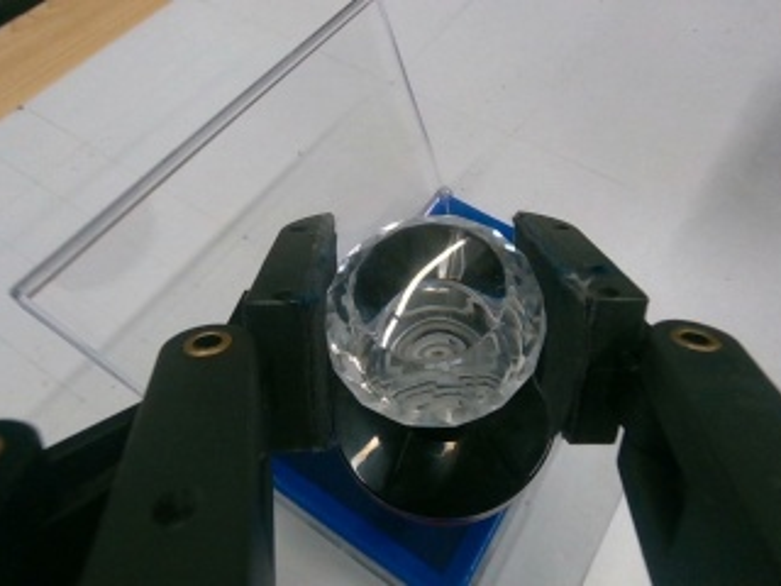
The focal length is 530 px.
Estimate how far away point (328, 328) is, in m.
0.091
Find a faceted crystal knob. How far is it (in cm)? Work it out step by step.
Position in the image: (435, 311)
Edges: (434, 218), (434, 426)
Size in the image = 426 − 218 = 208 px
Real size ≈ 3.7 cm
Distance = focal length × real size / size in the image = 530 × 3.7 / 208 = 9.4 cm
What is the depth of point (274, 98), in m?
0.149
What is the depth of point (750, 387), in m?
0.067
